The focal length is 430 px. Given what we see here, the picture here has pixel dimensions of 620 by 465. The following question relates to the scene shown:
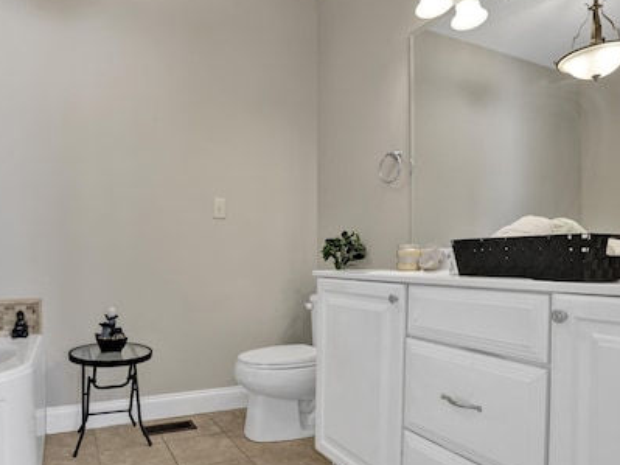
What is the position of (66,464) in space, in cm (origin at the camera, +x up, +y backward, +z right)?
(-100, -166, -106)

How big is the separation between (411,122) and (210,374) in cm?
171

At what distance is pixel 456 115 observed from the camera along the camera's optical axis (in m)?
1.91

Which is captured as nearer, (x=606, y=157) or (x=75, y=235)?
(x=606, y=157)

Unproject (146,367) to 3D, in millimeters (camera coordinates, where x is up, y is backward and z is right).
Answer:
(-745, -2215, -901)

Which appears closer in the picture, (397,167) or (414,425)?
(414,425)

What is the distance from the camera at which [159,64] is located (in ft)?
7.76

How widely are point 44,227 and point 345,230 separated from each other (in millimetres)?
1595

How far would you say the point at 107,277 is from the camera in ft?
7.03

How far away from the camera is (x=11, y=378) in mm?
1276

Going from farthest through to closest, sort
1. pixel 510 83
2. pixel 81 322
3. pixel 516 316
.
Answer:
pixel 81 322
pixel 510 83
pixel 516 316

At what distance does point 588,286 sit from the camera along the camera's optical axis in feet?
3.06

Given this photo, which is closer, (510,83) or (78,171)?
(510,83)

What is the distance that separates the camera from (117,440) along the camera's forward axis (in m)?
1.92

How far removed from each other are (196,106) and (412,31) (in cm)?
117

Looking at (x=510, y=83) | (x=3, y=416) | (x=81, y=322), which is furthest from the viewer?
(x=81, y=322)

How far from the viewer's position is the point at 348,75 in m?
2.56

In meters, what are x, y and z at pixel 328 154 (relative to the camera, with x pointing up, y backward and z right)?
(0.46, -2.72, 0.10)

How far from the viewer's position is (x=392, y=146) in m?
2.21

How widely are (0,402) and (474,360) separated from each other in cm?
144

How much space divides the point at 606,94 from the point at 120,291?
2.14m

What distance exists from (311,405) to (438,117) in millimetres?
1469

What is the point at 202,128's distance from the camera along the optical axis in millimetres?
2457
